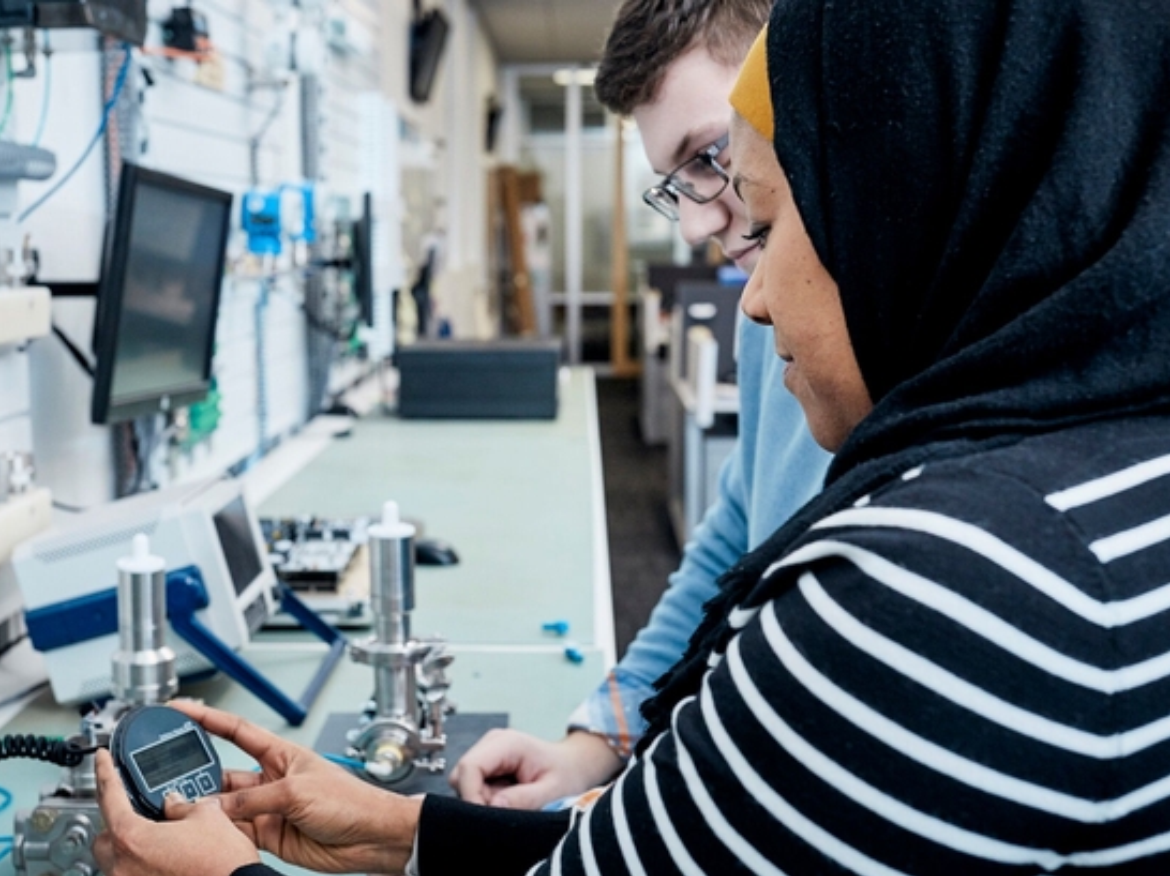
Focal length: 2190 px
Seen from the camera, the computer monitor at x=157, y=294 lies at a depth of 252.1 centimeters.
